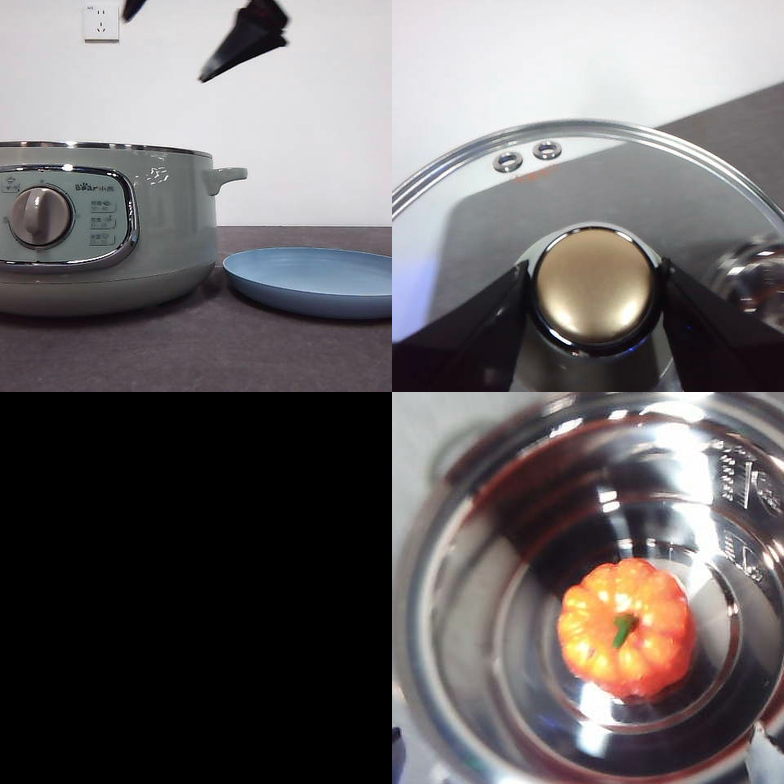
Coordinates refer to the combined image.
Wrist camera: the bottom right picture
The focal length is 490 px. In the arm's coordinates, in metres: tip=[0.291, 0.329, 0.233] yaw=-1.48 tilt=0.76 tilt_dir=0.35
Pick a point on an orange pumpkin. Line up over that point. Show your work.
Orange pumpkin: pixel (626, 630)
Where the gripper would land: (624, 776)
Gap right in the picture ~ 0.001 m
Gap up in the picture ~ 0.076 m
Picture right, in the arm's axes = (cos(yaw), sin(yaw)) = (cos(-1.48), sin(-1.48)) = (0.091, -0.996)
Picture up, in the arm's axes = (-sin(yaw), cos(yaw)) = (0.996, 0.091)
Move = gap right * picture right + gap up * picture up = 0.001 * (0.091, -0.996) + 0.076 * (0.996, 0.091) = (0.076, 0.006) m
New position = tip + move = (0.291, 0.329) + (0.076, 0.006) = (0.367, 0.335) m
Length of the move = sqrt(0.076**2 + 0.006**2) = 0.076 m
Lined up to begin with (within 0.02 m)? 0.076 >= 0.02, so no
